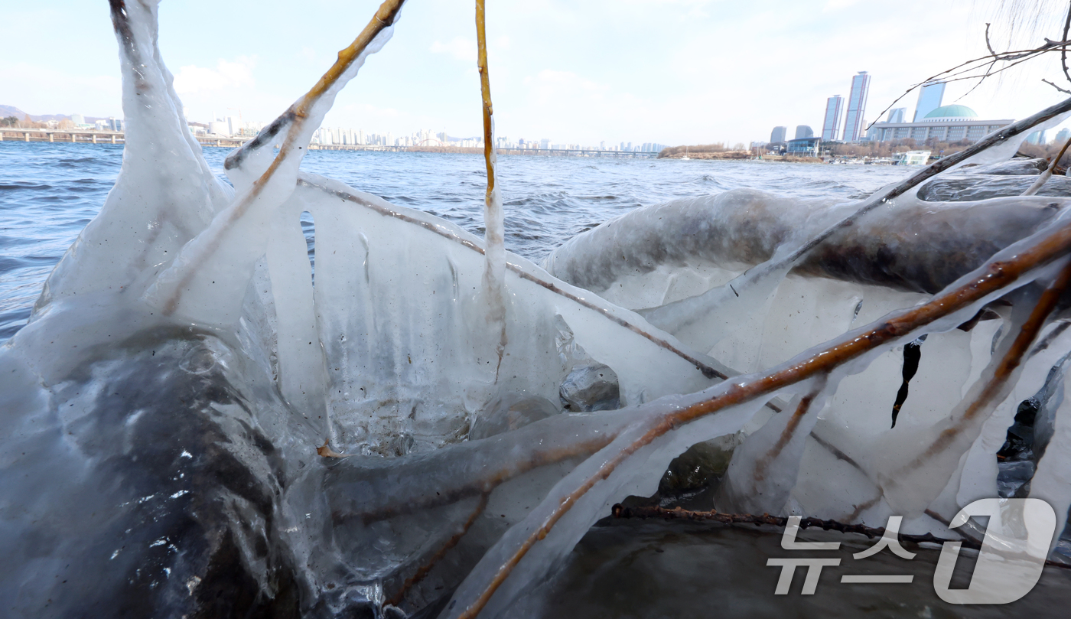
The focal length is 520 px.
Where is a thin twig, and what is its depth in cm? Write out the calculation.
Position in the image: (439, 552)
Edges: (391, 604), (489, 495)
Apparent size = sqrt((489 - 391)**2 + (604 - 495)**2) = 147 px
True size ~ 14.5 cm
Distance = focal length * true size / apparent size = 520 * 14.5 / 147 = 51.3 cm
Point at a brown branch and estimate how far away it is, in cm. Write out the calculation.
Position in the image: (533, 281)
Edges: (297, 182), (778, 409)
Apparent size = sqrt((778 - 297)**2 + (409 - 182)**2) = 532 px
True size ~ 67.5 cm
Distance = focal length * true size / apparent size = 520 * 67.5 / 532 = 66.0 cm
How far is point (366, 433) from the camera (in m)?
0.754
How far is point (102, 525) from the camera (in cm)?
41.5
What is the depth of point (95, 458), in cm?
44.4
